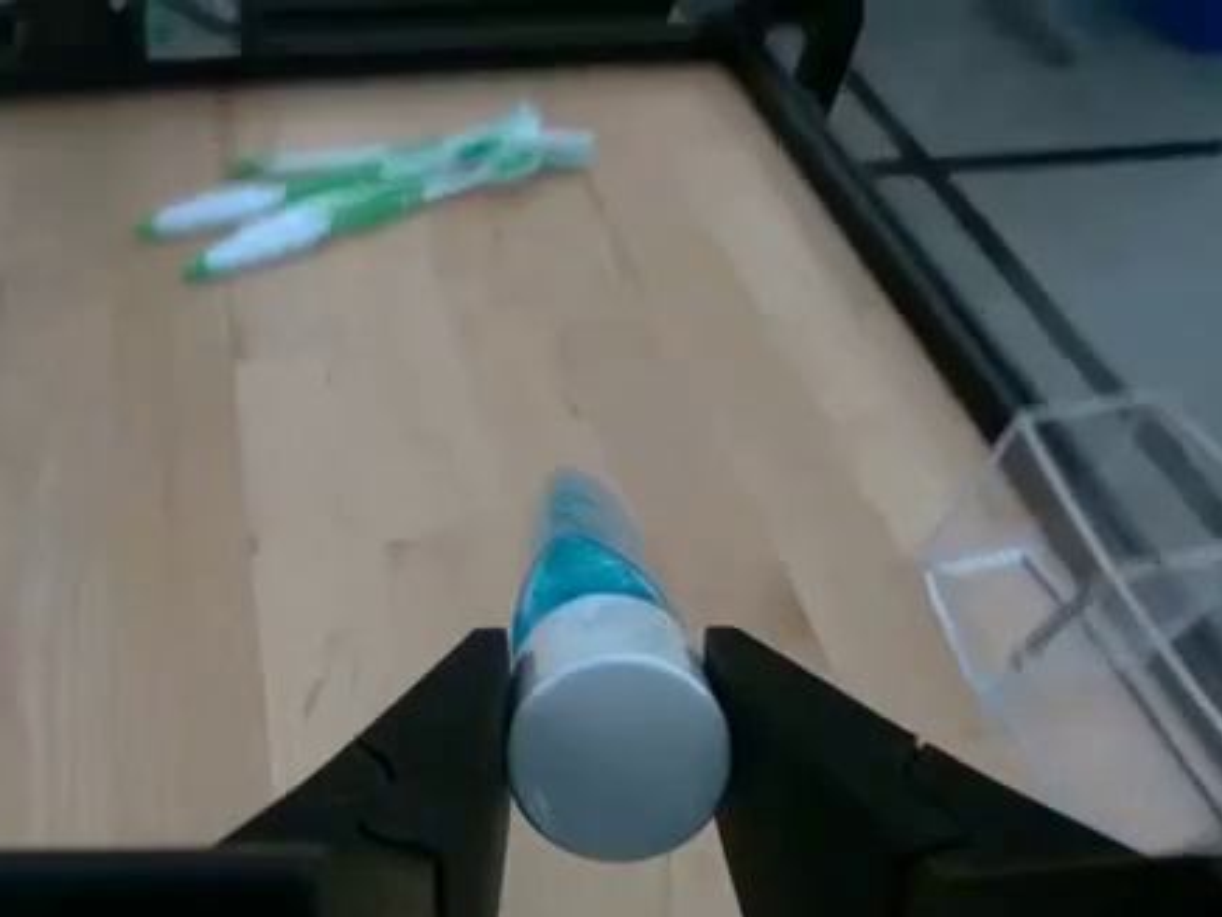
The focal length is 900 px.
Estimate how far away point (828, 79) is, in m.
0.561
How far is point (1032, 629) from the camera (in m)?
0.321
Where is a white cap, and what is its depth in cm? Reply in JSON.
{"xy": [618, 730], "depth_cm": 8.5}
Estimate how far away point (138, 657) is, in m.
0.291
